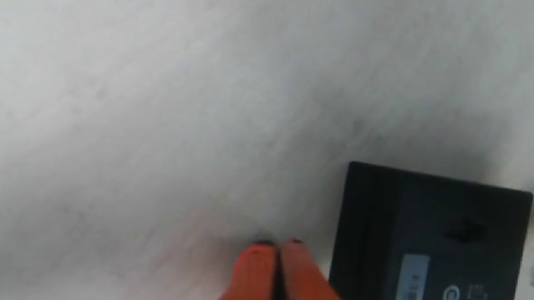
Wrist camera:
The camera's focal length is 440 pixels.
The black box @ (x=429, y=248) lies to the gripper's right.
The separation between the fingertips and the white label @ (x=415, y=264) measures 35 mm.
